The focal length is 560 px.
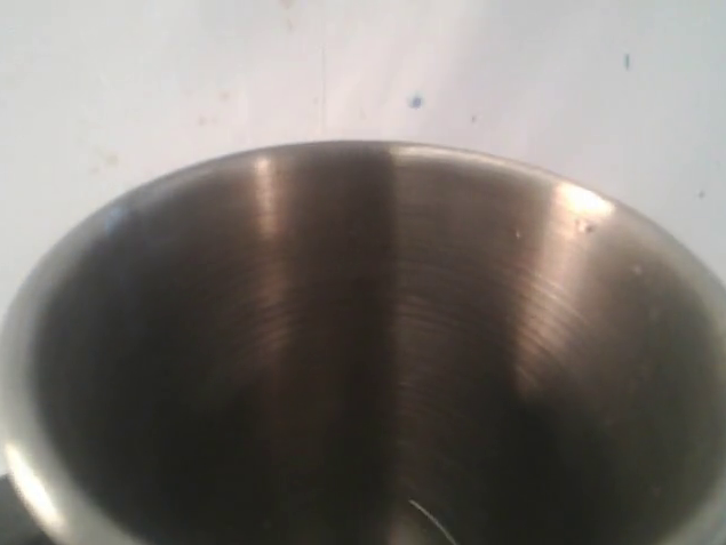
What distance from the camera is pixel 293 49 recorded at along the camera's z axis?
374mm

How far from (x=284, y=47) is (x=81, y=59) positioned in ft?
0.419

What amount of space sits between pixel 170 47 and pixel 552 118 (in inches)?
10.94

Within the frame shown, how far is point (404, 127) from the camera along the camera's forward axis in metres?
0.409

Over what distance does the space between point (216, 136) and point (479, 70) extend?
0.193m

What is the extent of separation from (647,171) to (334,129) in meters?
0.259

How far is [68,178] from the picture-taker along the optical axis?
0.383m

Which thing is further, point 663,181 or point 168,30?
point 663,181

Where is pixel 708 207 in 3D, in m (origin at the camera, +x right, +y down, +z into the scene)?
(0.296, -0.056, 0.486)

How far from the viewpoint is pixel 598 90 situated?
423 millimetres

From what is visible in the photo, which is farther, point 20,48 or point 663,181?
point 663,181

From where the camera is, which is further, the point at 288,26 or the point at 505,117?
the point at 505,117

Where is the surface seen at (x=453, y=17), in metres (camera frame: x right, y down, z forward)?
(0.062, -0.176, 0.383)

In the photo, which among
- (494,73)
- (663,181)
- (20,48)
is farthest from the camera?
(663,181)

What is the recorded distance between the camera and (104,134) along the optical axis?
0.376m

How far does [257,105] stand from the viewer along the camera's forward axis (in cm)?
38.5

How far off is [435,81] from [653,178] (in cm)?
20.6

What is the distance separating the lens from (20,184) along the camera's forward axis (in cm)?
37.8

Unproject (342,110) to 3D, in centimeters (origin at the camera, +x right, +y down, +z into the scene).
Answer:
(-1.5, -11.6, 39.6)

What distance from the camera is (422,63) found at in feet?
1.288

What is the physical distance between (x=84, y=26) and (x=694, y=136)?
0.455 meters

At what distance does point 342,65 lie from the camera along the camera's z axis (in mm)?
384

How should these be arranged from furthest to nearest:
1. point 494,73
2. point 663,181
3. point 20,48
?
point 663,181, point 494,73, point 20,48
